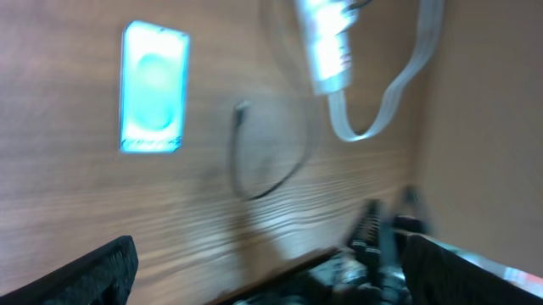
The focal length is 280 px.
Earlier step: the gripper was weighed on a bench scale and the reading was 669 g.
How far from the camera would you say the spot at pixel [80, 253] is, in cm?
Approx. 31.8 centimetres
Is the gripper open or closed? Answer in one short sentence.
The gripper is open, with its two fingers far apart.
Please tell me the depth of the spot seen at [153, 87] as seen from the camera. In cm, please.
Approx. 33.4 centimetres
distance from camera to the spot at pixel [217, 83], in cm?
Approx. 38.7 centimetres
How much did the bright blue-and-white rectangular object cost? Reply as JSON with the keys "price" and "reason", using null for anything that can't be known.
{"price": null, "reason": "The photo does not show what the object cost."}
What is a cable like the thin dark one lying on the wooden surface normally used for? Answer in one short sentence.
It is normally used to carry power or data between devices.
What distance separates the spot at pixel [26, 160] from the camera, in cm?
Approx. 27.4 centimetres
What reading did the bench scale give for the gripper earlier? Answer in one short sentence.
The bench scale read 669 g.
